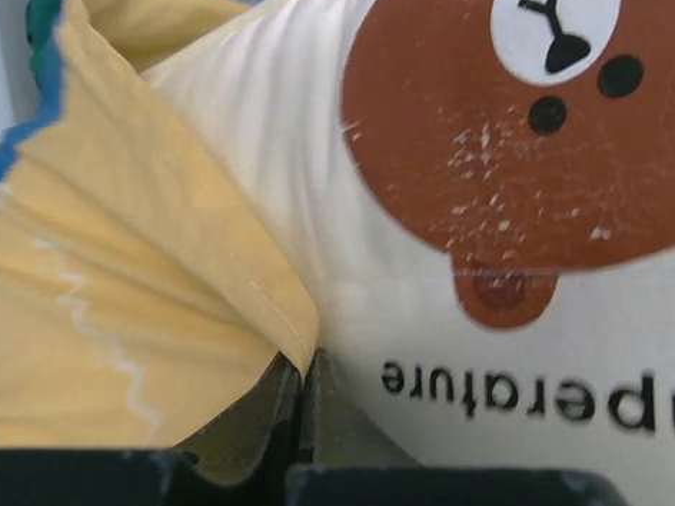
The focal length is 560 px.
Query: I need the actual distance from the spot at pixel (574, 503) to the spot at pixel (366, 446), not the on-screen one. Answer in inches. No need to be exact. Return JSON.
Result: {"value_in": 2}
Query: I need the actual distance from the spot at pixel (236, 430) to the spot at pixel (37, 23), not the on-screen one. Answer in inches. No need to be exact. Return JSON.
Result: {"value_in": 21}
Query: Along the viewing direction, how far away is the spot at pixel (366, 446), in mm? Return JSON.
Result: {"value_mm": 81}
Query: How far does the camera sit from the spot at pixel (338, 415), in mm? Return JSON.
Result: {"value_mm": 94}
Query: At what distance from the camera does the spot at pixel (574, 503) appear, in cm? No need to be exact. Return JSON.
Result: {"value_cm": 3}
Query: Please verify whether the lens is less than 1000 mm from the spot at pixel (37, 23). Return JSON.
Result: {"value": true}
